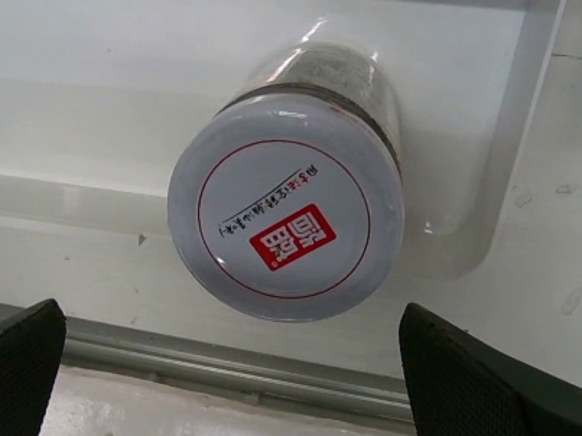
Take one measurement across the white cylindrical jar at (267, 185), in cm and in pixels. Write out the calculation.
Physical size ≈ 5.7 cm
Edges: (169, 192), (398, 176)
Size in the image = √((398 - 169)² + (192 - 176)²) = 230 px
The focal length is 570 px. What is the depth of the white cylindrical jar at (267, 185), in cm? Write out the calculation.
Depth = focal length · physical size / size in the image = 570 · 5.7 / 230 = 14.1 cm
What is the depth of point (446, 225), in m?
0.235
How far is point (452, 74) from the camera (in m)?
0.207
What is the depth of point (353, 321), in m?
0.268
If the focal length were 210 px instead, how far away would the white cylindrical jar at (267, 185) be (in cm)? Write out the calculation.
Depth = focal length · physical size / size in the image = 210 · 5.7 / 230 = 5.2 cm
